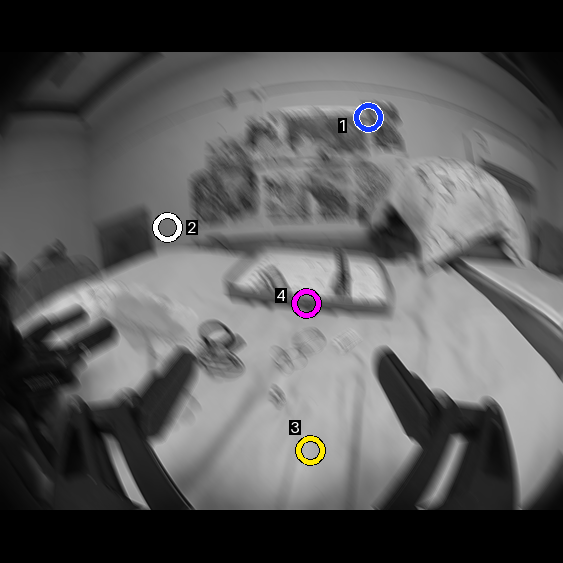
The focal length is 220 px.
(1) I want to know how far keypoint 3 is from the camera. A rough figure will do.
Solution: 16 cm
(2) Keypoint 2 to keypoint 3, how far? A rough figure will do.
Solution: 174 cm
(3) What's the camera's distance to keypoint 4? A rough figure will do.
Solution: 42 cm
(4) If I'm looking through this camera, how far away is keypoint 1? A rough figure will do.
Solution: 97 cm
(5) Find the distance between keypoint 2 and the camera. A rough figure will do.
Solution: 148 cm
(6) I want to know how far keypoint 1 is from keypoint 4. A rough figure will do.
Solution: 135 cm
